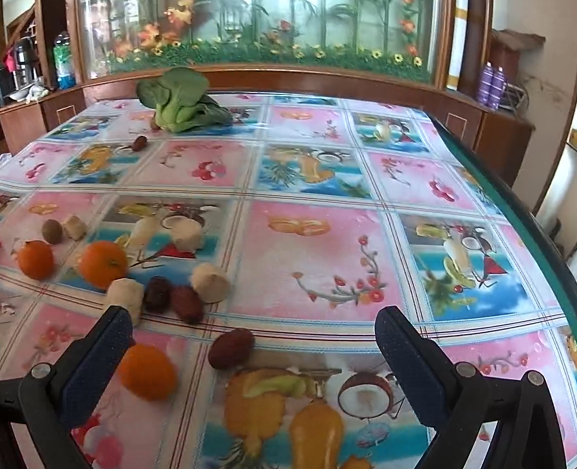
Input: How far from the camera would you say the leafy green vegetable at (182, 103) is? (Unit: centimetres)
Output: 38.5cm
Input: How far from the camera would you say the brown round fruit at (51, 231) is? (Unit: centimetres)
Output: 20.2cm
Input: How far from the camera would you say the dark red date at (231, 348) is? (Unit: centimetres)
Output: 15.2cm
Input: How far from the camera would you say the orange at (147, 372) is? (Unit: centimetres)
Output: 11.9cm
